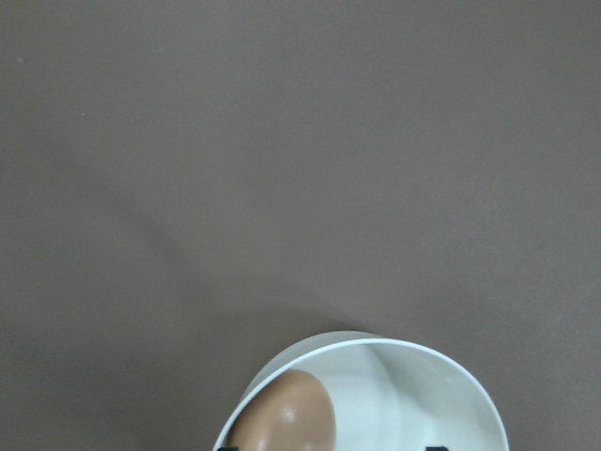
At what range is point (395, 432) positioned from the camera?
0.206 meters

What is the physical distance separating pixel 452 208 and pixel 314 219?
0.067 meters

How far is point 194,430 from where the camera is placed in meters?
0.198

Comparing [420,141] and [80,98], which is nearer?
[80,98]

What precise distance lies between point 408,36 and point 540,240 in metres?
0.118

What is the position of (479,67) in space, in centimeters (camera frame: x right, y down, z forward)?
(8.4, -7.5, 20.4)

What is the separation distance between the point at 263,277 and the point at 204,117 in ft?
0.245

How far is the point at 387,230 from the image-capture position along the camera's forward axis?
8.04 inches

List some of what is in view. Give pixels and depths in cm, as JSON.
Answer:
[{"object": "egg", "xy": [290, 414], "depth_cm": 16.7}]

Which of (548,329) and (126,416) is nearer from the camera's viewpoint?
(126,416)

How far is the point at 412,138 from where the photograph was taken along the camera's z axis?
20.2cm

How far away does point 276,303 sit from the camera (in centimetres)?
19.9

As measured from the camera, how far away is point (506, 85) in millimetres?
207

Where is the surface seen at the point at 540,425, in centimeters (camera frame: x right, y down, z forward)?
(12.4, 10.2, 22.4)

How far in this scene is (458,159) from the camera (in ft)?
0.678

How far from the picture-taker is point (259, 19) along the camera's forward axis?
0.188 m

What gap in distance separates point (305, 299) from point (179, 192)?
7.4 centimetres
